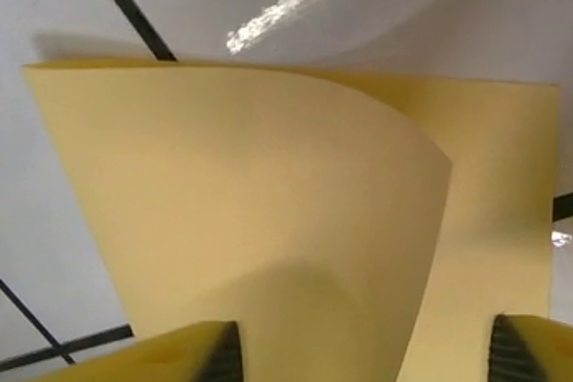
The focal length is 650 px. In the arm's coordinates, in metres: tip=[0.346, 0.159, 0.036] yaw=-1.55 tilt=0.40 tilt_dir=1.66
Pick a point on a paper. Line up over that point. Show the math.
Paper: pixel (270, 198)
Going straight down, the gripper lands at: (417, 249)
Offset right in the image: about -0.028 m
Offset up in the image: about 0.004 m
Image right, in the arm's axes = (cos(yaw), sin(yaw)) = (cos(-1.55), sin(-1.55)) = (0.021, -1.000)
Image up, in the arm's axes = (-sin(yaw), cos(yaw)) = (1.000, 0.021)
Move = offset right * image right + offset up * image up = -0.028 * (0.021, -1.000) + 0.004 * (1.000, 0.021) = (0.003, 0.028) m
New position = tip + move = (0.346, 0.159) + (0.003, 0.028) = (0.349, 0.187) m
Length of the move = sqrt(0.003^2 + 0.028^2) = 0.028 m
Already lined up (within 0.02 m)? 0.028 >= 0.02, so no
